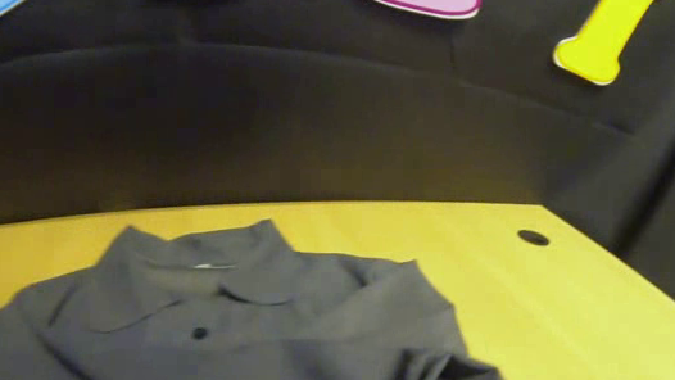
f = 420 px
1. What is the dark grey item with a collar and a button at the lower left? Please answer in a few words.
A collared shirt
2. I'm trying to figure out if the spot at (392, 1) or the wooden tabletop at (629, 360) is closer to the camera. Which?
the wooden tabletop at (629, 360)
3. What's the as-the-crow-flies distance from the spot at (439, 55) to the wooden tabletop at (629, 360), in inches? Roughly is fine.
approx. 18 in
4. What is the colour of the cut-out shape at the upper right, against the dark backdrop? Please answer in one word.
Yellow
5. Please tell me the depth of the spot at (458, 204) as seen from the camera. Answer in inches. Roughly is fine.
approx. 25 in
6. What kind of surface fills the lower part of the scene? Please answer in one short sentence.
It is a light, yellowish wooden tabletop.
